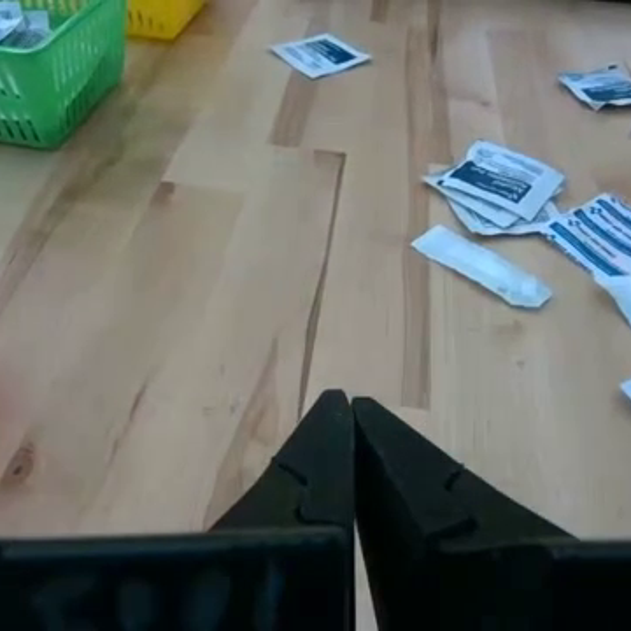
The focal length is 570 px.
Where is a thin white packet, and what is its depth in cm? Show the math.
Location: (437, 244)
Edges: (425, 234), (544, 302)
Size in pixels = sqrt((544 - 425)^2 + (302 - 234)^2) = 137 px
Real size ≈ 5.9 cm
Depth = focal length * real size / size in pixels = 570 * 5.9 / 137 = 24.5 cm
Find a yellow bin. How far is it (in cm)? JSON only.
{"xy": [149, 27], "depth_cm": 37.4}
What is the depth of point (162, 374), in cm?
20.1
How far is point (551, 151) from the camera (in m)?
0.31
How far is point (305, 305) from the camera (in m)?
0.23
